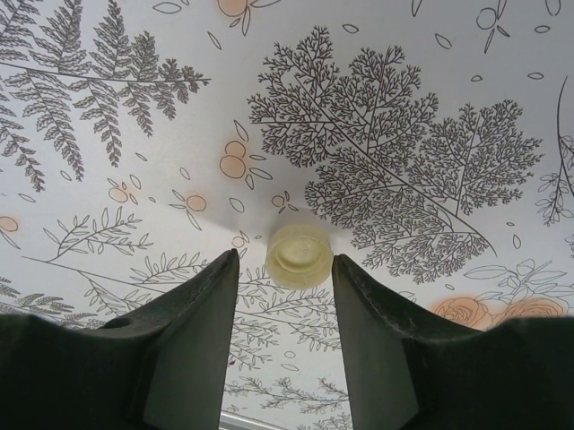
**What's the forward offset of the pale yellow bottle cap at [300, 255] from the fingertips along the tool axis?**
Around 0.007 m.

